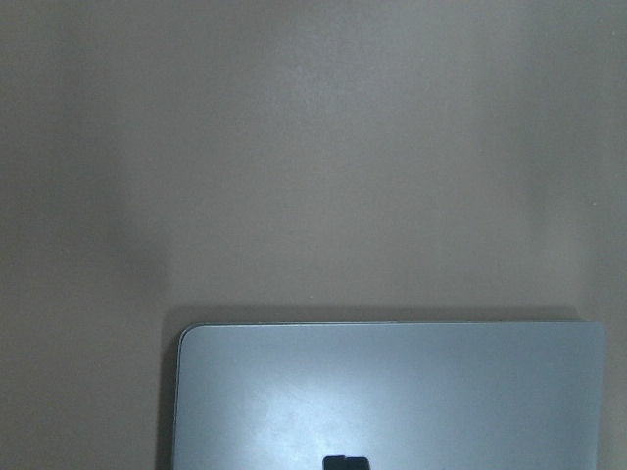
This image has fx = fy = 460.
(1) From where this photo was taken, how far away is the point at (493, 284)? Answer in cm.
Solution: Approx. 33.1 cm
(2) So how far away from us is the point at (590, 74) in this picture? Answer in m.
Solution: Approx. 0.381 m
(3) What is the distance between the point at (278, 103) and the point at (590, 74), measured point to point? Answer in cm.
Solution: Approx. 28.2 cm
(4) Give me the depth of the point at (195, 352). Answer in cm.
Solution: Approx. 24.4 cm
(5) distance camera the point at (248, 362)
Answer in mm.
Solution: Approx. 252 mm
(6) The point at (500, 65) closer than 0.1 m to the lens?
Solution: No
